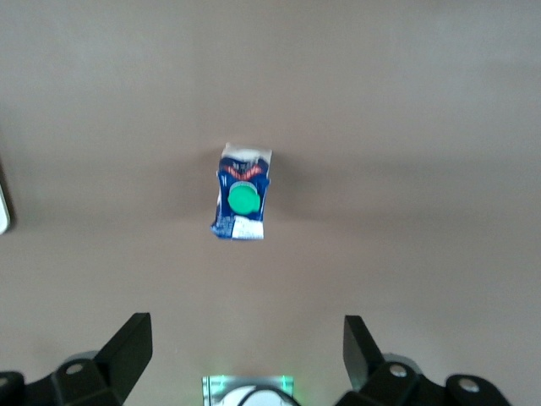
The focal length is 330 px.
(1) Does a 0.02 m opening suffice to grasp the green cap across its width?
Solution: nope
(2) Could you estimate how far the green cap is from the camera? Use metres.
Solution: 0.358 m
